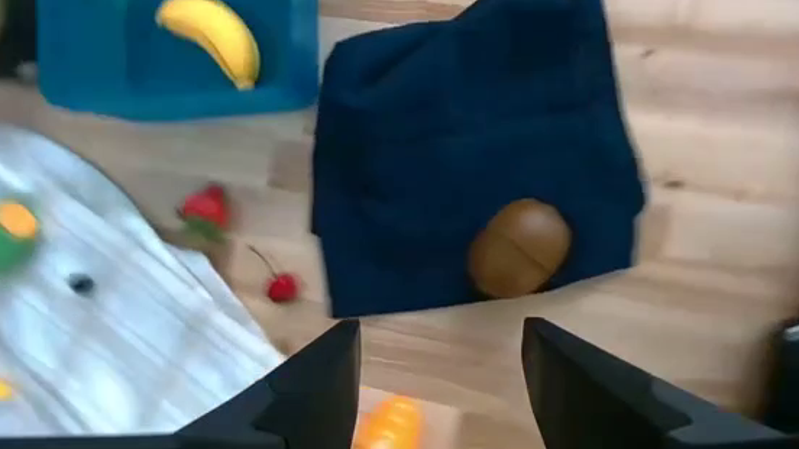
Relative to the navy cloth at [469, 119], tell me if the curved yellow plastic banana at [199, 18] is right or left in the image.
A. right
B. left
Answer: B. left
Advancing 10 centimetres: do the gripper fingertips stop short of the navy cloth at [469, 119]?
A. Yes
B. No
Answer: A. Yes
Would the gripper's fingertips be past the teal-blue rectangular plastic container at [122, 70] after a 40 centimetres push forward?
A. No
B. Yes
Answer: B. Yes
